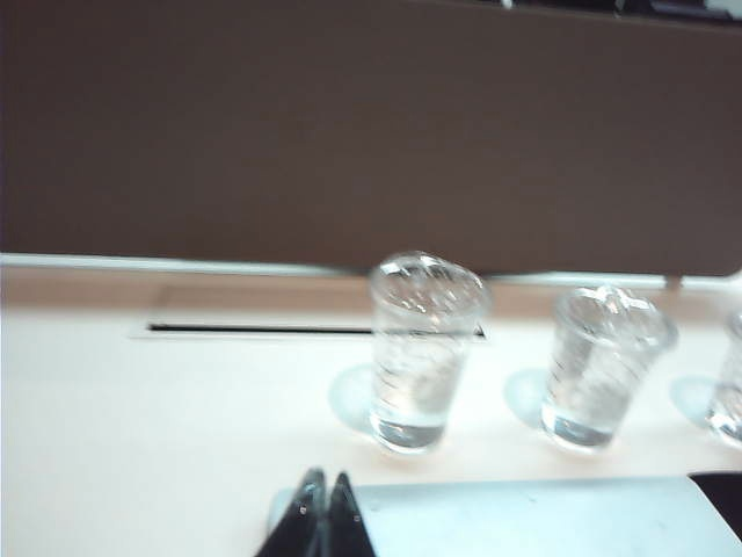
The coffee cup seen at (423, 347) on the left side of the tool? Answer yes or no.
no
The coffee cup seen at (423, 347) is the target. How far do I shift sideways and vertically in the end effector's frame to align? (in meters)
Move 0.038 meters to the right and 0.150 meters down.
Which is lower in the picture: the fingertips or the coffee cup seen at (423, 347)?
The fingertips are lower in the picture.
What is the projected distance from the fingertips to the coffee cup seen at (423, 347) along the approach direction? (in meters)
That'd be 0.248 meters.
